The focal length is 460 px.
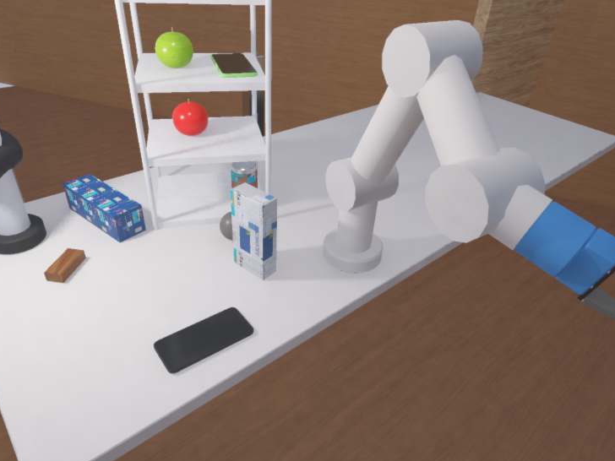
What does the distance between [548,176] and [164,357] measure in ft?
3.981

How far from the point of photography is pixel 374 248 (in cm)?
99.2

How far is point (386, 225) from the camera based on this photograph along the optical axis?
1129mm

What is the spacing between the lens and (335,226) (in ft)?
3.659

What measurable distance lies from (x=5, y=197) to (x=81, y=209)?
172 millimetres

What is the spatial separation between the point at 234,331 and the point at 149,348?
14.3 centimetres

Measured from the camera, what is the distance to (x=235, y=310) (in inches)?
33.83

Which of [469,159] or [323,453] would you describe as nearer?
[469,159]

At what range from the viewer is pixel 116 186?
122.0 centimetres

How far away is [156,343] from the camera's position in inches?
31.00

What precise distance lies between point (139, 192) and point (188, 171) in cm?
15.8

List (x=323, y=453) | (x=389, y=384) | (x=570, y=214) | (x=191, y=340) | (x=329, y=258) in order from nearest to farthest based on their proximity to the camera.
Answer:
(x=570, y=214) < (x=191, y=340) < (x=329, y=258) < (x=323, y=453) < (x=389, y=384)

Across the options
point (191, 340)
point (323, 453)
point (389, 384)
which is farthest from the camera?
point (389, 384)

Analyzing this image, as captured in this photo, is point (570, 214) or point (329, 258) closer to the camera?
point (570, 214)

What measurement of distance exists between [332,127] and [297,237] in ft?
2.216

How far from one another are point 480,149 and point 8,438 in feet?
5.847

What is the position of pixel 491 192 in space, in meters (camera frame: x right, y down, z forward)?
(0.210, -0.043, 0.525)

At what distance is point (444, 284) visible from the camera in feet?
7.677

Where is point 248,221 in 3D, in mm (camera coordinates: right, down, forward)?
(-113, -17, 888)

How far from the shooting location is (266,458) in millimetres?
1564

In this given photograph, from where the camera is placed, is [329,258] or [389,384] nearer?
[329,258]

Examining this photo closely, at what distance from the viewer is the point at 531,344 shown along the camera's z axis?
2.036 m

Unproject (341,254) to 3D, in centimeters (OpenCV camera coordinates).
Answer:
(7.2, 5.1, 96.9)
